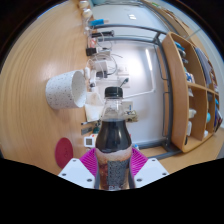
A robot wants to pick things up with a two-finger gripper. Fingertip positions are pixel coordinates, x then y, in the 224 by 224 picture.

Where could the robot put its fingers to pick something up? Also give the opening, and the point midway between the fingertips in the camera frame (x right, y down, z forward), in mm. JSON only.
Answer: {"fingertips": [[67, 71], [72, 110]], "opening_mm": 90, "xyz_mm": [-96, -45, 171]}

